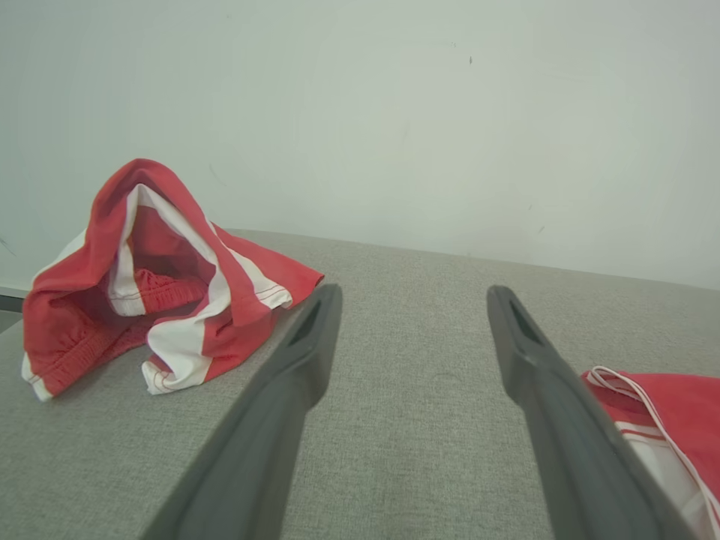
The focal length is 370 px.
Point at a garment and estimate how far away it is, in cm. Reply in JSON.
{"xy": [158, 282], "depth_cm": 25.3}
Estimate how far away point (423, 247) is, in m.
0.680
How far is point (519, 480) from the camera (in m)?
0.212
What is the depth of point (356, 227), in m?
0.665
